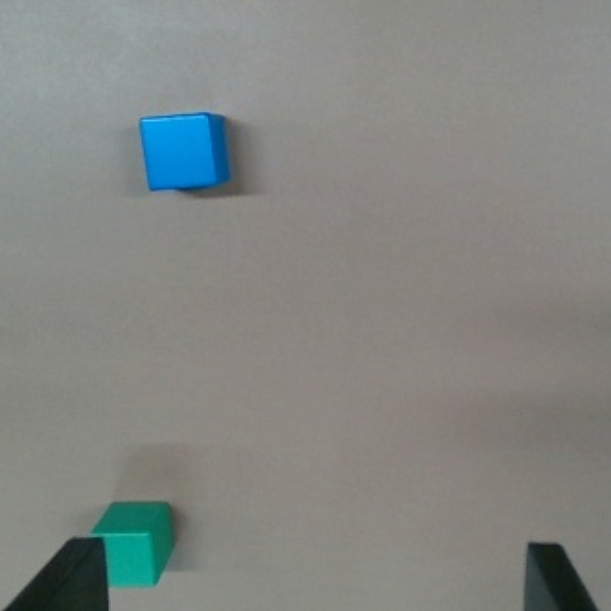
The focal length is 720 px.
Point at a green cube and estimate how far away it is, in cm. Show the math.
Location: (137, 541)
Edge pixels: (132, 501), (132, 586)
Span in pixels = 586 − 501 = 85 px
Real span ≈ 6.8 cm
Distance from the camera = focal length × real span ÷ span in pixels = 720 × 6.8 ÷ 85 = 57.6 cm
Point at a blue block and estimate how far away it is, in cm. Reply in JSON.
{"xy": [183, 151], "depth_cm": 48.7}
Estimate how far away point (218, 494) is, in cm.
60.0
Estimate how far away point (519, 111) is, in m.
0.528
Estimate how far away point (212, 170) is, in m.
0.490
